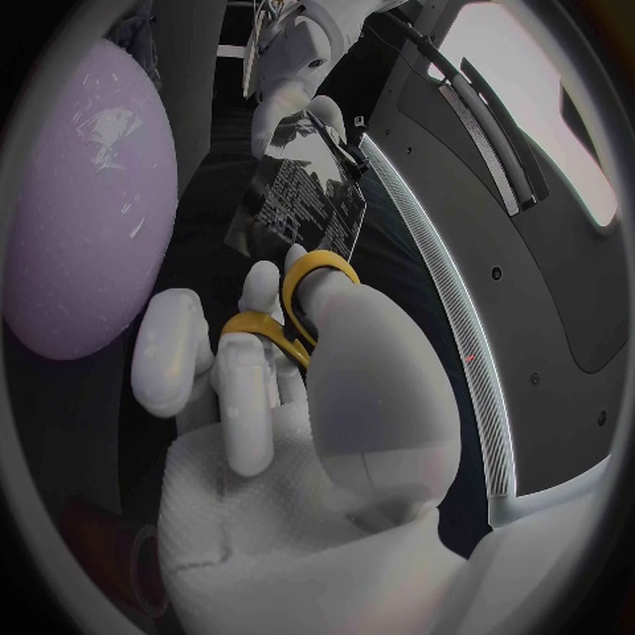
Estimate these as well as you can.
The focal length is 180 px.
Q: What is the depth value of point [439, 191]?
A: 116.7 centimetres.
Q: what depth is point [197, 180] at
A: 80.0 centimetres.
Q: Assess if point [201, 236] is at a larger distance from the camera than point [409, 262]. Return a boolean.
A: False
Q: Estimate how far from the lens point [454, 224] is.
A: 108.0 centimetres.
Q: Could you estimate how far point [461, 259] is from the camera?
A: 105.2 centimetres.
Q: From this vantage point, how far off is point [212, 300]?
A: 59.0 centimetres.
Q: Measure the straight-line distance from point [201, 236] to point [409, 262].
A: 138.8 centimetres.
